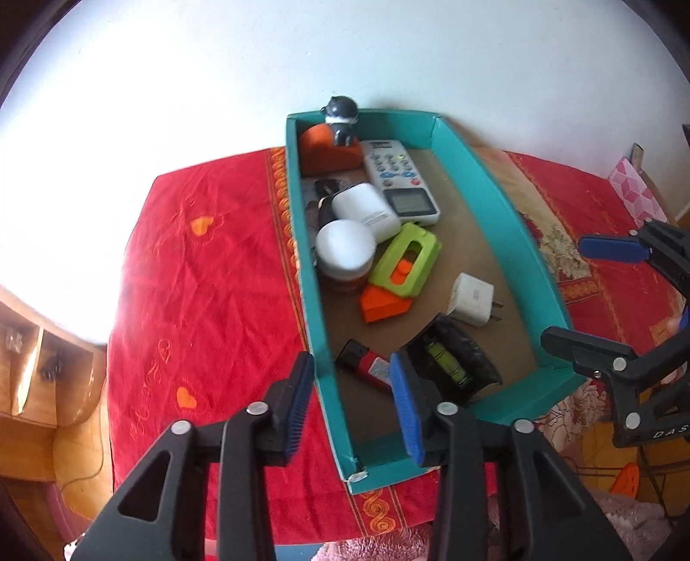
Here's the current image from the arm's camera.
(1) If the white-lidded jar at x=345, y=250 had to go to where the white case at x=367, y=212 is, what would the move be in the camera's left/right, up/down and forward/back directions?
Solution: 16 mm right; 37 mm up; 35 mm forward
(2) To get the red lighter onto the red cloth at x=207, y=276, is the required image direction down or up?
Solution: up
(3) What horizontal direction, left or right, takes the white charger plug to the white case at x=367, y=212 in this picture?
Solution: left
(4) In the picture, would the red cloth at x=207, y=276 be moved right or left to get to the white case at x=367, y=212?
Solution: right
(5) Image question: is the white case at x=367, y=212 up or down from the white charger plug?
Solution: up
